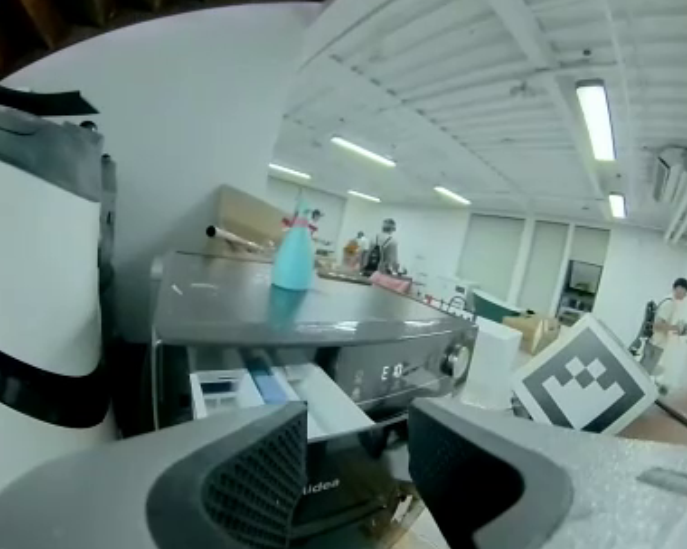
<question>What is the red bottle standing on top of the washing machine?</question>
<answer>The bottle is light blue-green, not red</answer>
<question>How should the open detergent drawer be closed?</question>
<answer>Push its front gently straight in</answer>
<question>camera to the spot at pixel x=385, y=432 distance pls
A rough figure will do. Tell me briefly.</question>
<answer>0.22 meters from the camera.</answer>
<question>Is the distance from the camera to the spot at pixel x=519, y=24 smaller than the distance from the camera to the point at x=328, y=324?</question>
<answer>No.</answer>
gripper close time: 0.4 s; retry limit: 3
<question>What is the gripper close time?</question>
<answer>0.4 s</answer>
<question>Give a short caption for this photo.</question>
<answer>Gripper facing a washer with its drawer open</answer>
